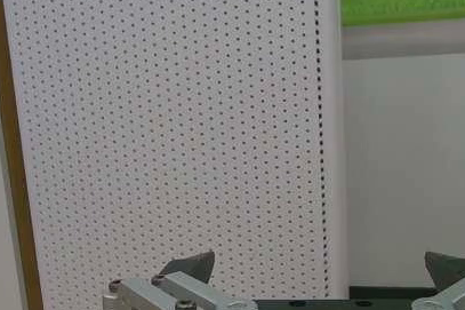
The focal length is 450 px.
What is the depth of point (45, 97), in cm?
74.3
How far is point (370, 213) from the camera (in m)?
1.219
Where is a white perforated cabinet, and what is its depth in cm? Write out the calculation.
Position in the image: (159, 105)
Edges: (23, 142), (337, 130)
Apparent size = √((337 − 23)² + (142 − 130)²) = 314 px
Actual size ≈ 53.1 cm
Depth = focal length × actual size / apparent size = 450 × 53.1 / 314 = 76.1 cm
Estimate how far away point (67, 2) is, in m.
0.711
